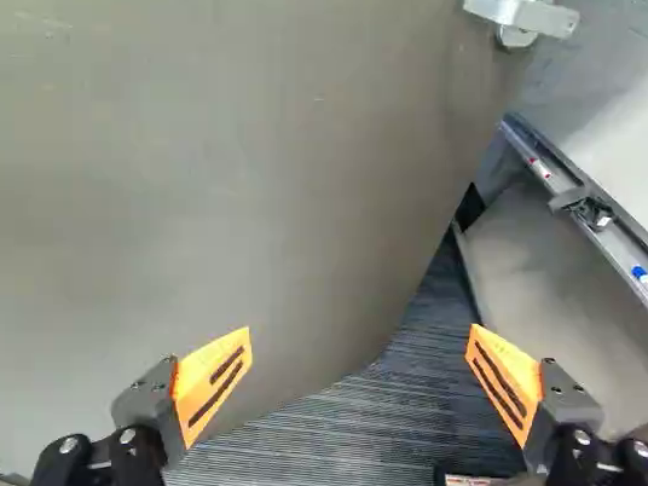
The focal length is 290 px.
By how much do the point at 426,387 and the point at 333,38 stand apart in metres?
1.075

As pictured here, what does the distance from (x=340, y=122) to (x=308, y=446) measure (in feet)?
2.961

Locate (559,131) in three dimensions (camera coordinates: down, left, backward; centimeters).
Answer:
(-36.6, -76.3, -88.8)

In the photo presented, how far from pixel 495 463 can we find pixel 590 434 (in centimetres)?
108.5

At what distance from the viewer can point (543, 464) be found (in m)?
0.096

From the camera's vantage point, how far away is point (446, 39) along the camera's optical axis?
0.363 m

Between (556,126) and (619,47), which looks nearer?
(619,47)

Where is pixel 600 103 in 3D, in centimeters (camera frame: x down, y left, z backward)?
(-39.1, -76.6, -74.6)

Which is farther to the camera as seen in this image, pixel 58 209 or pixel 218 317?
pixel 218 317

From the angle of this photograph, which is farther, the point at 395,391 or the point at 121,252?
the point at 395,391

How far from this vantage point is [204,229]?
1.339 feet

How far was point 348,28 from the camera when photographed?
0.320 meters

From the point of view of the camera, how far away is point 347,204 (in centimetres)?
48.1

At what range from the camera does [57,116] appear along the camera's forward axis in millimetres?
282

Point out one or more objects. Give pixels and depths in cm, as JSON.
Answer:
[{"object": "red-tipped marker", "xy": [541, 168], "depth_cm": 87.3}]

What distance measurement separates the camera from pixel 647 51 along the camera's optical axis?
62.7cm

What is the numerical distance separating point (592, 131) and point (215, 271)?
1030 mm

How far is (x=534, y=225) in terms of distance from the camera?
110.3 centimetres
